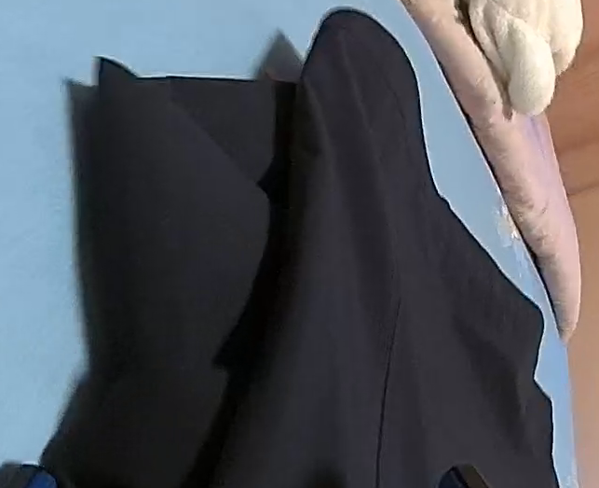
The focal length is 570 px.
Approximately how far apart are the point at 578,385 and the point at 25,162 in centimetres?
155.0

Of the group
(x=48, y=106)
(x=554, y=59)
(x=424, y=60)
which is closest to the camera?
(x=48, y=106)

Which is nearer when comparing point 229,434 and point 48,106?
point 229,434

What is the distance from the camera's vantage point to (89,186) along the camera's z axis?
162mm

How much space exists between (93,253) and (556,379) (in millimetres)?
884

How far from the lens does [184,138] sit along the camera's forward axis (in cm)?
16.0

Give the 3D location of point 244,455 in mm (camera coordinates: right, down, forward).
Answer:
(-12, 48, 125)

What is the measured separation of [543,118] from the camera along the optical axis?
123.1 cm

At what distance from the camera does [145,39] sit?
214mm

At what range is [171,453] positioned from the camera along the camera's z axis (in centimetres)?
12.2

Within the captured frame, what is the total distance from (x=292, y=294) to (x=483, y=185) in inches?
26.38

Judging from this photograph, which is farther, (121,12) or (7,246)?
(121,12)

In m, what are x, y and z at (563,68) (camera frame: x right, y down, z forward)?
(0.418, -0.288, 0.817)

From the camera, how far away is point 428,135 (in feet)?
1.874

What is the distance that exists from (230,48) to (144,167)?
0.147 meters

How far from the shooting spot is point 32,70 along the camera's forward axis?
155 millimetres

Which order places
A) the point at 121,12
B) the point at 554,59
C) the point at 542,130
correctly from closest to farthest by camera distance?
the point at 121,12
the point at 554,59
the point at 542,130

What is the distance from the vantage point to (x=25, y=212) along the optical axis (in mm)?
138

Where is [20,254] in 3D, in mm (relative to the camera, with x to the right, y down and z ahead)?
(-70, 1, 132)

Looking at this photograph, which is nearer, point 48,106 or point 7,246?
point 7,246

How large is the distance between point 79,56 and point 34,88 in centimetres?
2.9

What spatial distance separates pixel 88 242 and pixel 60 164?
0.080 feet

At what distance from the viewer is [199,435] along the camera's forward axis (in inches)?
5.00
